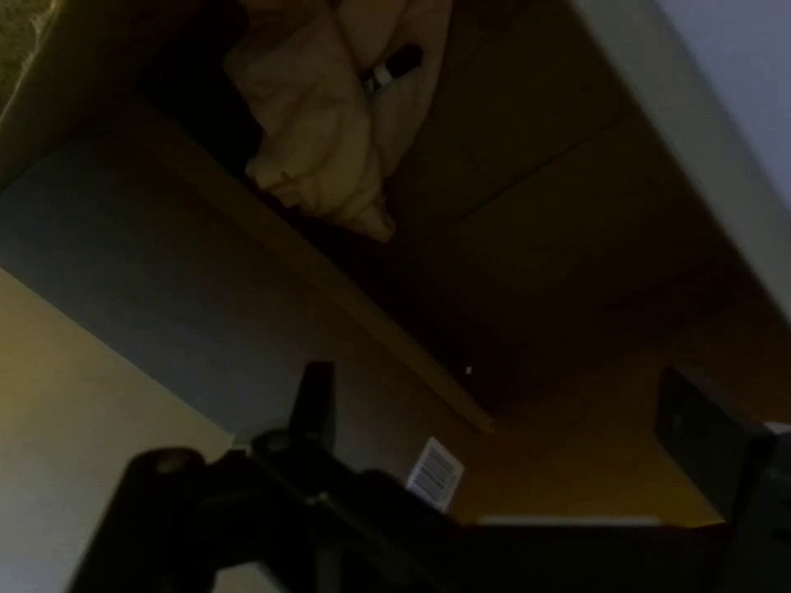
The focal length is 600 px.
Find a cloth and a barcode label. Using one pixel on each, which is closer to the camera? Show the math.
Cloth: pixel (324, 106), depth ≈ 48.1 cm
Barcode label: pixel (434, 474), depth ≈ 59.9 cm
Compare the depths: 48.1 < 59.9
Answer: cloth
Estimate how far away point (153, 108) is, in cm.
48.4
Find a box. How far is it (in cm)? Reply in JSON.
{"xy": [135, 272], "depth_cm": 44.1}
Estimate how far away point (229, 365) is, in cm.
47.8
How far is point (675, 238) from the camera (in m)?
0.556
